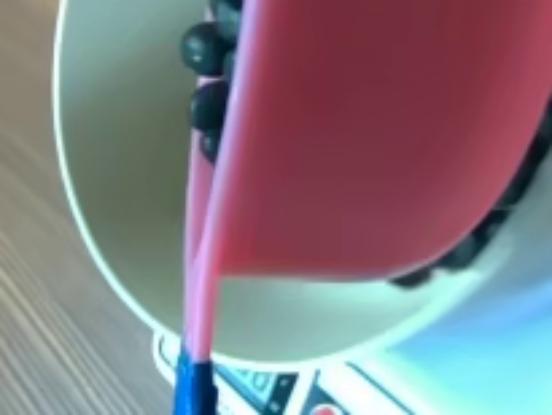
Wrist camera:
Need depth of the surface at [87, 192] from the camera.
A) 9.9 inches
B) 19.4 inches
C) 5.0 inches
A
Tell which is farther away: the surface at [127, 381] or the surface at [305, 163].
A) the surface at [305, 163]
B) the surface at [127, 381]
B
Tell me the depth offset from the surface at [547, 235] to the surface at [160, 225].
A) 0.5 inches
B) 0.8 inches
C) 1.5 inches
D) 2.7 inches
C
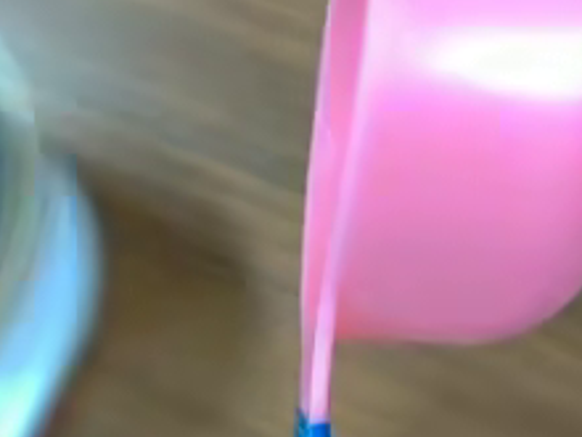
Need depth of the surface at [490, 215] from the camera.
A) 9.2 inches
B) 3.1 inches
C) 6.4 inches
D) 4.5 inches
B
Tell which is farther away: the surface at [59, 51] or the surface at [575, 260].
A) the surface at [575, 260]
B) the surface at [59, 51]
B
